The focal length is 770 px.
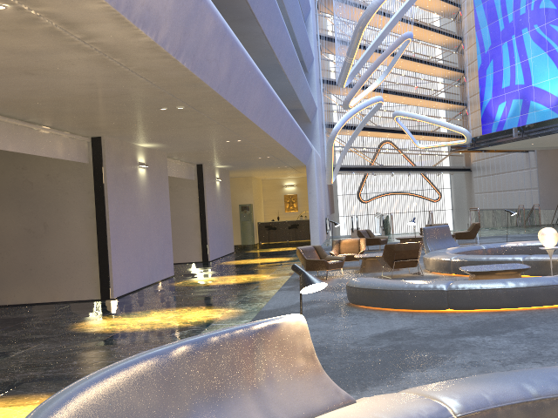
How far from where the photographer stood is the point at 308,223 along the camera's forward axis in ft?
129

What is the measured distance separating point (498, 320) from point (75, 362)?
5382 millimetres

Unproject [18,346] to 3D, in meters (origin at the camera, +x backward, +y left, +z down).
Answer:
(-11.06, 3.60, 1.90)

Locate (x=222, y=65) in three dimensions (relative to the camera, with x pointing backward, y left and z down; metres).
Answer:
(-11.23, 0.81, -2.07)

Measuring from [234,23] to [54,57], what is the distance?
12.7 m

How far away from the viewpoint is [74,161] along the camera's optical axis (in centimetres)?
1663

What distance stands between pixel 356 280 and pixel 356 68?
1773 centimetres

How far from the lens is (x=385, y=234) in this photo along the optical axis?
40122mm

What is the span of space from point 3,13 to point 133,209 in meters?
11.9

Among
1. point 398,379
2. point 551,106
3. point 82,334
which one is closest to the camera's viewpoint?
point 398,379

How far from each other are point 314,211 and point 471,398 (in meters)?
27.6

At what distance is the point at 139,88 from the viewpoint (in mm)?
10824

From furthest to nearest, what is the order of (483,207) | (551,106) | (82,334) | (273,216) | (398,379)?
(483,207) → (273,216) → (551,106) → (82,334) → (398,379)

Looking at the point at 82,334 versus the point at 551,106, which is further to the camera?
the point at 551,106

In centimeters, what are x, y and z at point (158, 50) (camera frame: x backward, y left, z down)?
(-841, 129, -171)

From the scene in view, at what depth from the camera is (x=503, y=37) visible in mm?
38110

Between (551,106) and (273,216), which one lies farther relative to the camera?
(273,216)

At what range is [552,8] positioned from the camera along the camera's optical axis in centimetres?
3362

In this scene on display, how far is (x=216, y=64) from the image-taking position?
10874 mm

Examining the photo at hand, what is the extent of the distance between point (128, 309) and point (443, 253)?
7.03 metres

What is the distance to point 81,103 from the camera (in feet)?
39.0

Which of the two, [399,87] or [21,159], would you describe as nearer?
[21,159]

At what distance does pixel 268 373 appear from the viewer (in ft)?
15.1
